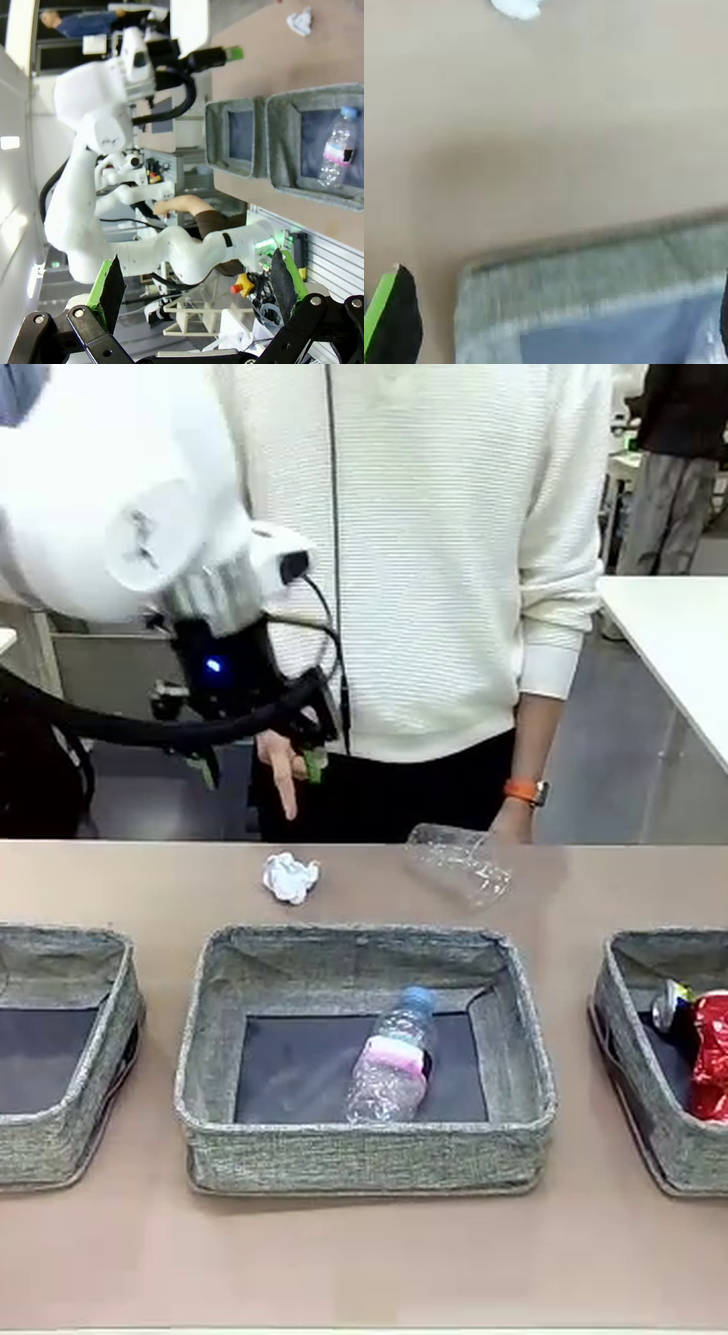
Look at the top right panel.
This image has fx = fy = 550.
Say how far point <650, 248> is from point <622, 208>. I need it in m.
0.035 metres
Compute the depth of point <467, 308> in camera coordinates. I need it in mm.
316 millimetres
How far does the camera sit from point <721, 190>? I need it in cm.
36.9 centimetres
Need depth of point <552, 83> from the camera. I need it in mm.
341 millimetres
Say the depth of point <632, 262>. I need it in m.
0.327 metres
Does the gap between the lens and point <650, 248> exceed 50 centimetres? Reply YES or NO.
NO
